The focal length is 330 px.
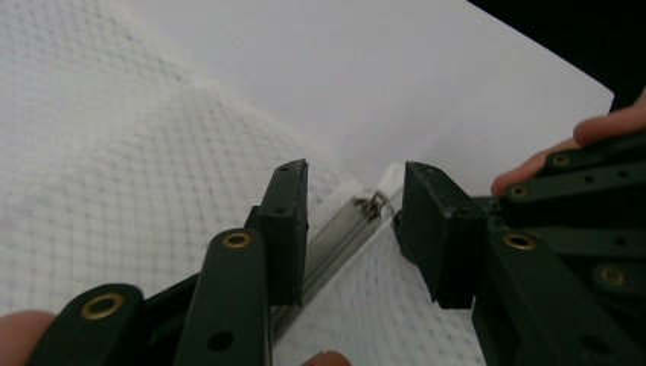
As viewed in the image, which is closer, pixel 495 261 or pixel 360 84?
pixel 495 261

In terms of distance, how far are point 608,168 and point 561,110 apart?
0.177m

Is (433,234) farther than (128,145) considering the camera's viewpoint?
No

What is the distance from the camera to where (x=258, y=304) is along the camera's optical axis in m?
0.057

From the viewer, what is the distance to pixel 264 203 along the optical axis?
0.275ft

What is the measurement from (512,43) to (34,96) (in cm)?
35.7

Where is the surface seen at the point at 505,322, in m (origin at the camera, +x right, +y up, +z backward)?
(0.038, -0.029, -0.068)

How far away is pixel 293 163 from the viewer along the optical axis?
0.372ft

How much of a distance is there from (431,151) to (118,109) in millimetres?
180

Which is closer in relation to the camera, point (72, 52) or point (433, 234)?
point (433, 234)

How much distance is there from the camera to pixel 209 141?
0.172 metres

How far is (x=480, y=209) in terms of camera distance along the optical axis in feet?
0.262

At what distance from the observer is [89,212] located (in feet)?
0.459

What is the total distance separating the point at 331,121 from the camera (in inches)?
7.96

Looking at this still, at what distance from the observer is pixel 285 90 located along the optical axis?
20.6cm

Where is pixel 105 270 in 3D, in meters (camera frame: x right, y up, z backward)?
(-0.086, -0.035, -0.130)

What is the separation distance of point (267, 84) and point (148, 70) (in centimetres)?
6.7
